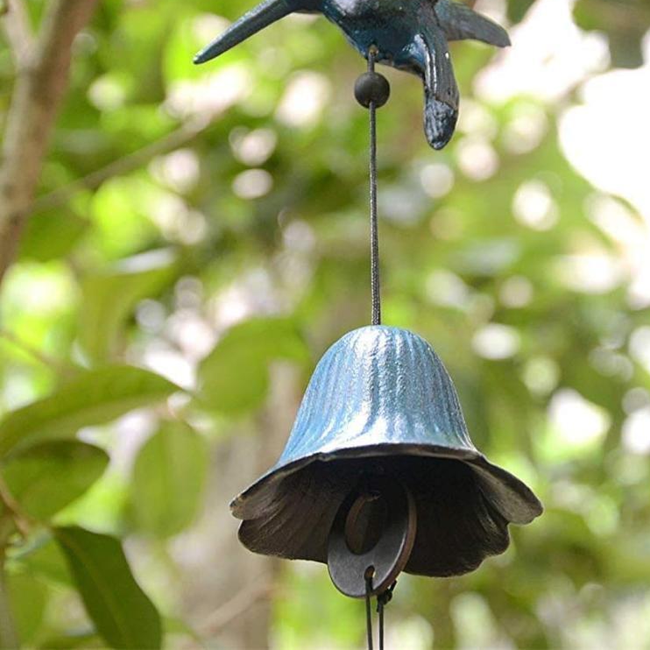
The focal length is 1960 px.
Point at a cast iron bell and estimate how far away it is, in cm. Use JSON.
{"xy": [384, 456], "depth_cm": 47.9}
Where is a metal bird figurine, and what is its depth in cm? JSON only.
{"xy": [397, 1], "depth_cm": 46.3}
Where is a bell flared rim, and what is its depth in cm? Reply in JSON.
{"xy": [484, 469], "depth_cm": 43.4}
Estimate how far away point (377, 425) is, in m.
0.429
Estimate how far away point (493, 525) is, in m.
0.478
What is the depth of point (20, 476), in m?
0.562
